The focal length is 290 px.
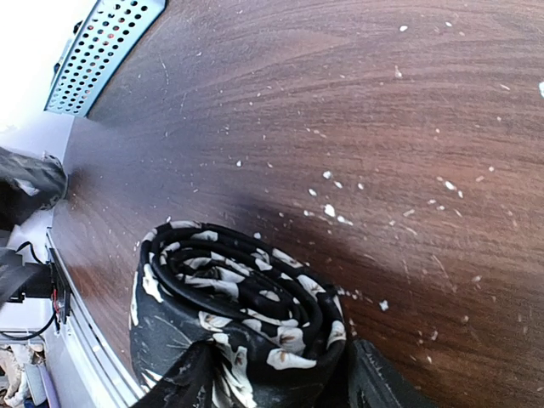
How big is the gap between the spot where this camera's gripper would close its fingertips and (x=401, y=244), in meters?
0.060

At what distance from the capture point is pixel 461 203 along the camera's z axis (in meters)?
0.087

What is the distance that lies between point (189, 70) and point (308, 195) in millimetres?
156

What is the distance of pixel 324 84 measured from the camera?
13.0 cm

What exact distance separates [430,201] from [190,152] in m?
0.149

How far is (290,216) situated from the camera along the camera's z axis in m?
0.131

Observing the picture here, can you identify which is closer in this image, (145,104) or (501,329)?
(501,329)

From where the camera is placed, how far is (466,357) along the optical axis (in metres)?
0.076

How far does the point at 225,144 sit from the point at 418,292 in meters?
0.128

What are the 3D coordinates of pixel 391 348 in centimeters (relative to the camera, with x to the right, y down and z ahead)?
(4.3, 5.5, 9.3)

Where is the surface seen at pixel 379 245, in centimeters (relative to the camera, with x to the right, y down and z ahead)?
(3.9, 1.6, 10.4)

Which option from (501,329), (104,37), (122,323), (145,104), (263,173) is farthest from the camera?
(104,37)

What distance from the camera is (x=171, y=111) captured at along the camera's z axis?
21.5cm

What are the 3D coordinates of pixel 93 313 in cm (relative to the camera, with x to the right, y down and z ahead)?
(-21.6, 13.1, 27.7)

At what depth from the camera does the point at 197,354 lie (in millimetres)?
74

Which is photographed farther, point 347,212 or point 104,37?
point 104,37

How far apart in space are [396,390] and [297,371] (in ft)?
0.092

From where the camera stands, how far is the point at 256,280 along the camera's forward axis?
0.098 m

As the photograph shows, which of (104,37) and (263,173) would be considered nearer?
(263,173)

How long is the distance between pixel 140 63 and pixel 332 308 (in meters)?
0.332

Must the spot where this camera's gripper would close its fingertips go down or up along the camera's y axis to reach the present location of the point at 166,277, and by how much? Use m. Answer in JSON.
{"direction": "up", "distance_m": 0.030}

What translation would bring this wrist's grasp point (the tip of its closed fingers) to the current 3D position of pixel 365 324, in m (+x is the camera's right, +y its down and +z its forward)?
(0.033, -0.008, 0.009)

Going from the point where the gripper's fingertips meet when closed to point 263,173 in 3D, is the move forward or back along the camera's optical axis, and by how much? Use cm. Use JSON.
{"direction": "forward", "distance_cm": 5.2}

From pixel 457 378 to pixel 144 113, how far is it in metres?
0.298

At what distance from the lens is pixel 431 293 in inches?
3.49

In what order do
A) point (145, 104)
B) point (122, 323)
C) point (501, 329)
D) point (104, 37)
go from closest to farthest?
point (501, 329) < point (122, 323) < point (145, 104) < point (104, 37)

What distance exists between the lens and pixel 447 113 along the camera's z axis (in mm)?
93
